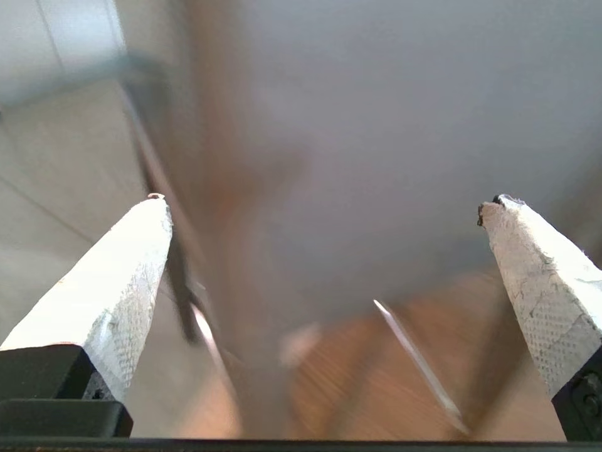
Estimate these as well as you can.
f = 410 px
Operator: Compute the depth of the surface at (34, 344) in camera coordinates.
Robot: Approximately 3.0 inches
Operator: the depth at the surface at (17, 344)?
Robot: Approximately 3.0 inches
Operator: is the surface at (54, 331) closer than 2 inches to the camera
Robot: No
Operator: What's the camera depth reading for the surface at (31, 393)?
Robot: Approximately 2.6 inches
